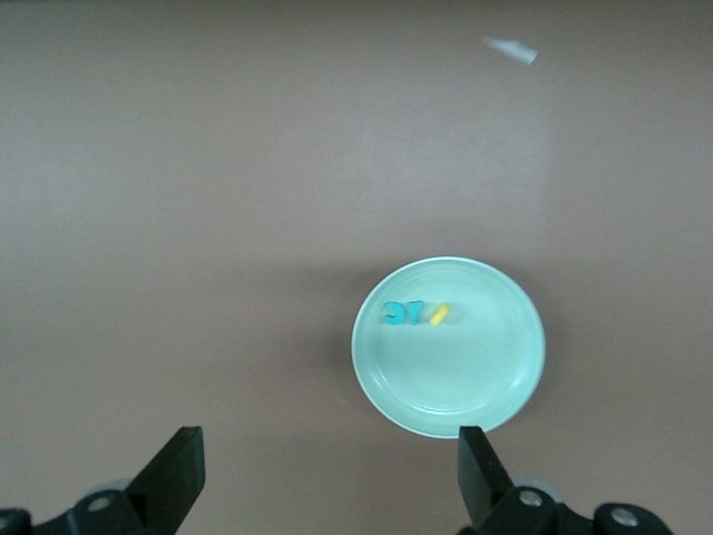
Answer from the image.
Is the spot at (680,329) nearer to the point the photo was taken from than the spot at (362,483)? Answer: yes
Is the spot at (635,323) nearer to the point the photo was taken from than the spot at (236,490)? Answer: yes
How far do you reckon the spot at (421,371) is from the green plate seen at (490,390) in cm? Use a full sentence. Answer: In the real scene, the spot at (421,371) and the green plate seen at (490,390) are separated by 7.6 centimetres, point to point.
